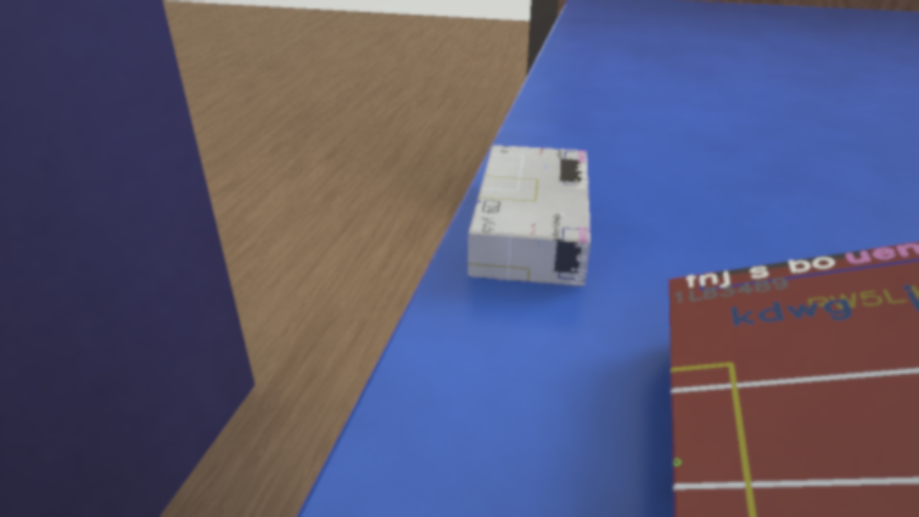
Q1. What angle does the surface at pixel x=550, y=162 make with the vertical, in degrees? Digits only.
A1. 90

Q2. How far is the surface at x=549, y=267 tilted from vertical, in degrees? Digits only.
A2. 0

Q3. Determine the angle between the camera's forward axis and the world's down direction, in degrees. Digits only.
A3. 57

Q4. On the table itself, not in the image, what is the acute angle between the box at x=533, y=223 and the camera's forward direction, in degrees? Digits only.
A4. 9

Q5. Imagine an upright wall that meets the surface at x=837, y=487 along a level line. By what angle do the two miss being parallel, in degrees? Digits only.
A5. 69

